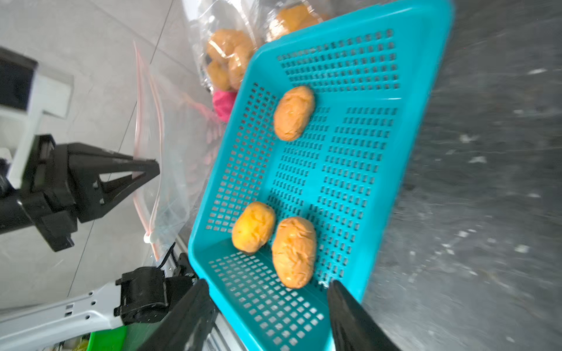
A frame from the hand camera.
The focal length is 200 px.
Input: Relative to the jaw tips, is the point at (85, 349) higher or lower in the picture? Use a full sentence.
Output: In the picture, the point at (85, 349) appears lower than the jaw tips.
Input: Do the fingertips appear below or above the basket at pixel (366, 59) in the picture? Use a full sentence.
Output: In the picture, the fingertips are below the basket at pixel (366, 59).
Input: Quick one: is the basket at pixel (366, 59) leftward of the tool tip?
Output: No.
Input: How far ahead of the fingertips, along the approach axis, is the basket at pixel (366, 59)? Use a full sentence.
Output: In the pointing direction, the distance still to close between the jaws and the basket at pixel (366, 59) is 21.2 cm.
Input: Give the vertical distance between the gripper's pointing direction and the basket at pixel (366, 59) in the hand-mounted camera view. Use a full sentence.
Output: In the wrist camera image, the vertical offset of the basket at pixel (366, 59) from the gripper's pointing line is 10.0 cm up.
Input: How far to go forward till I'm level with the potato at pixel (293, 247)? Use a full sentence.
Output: Along where the gripper points, the separation between its tips and the potato at pixel (293, 247) is 13.1 cm.
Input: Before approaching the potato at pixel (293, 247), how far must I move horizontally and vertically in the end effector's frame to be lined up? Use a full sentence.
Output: To line the gripper up with the potato at pixel (293, 247) in its own frame, it should move 2.8 cm right and 10.8 cm down.
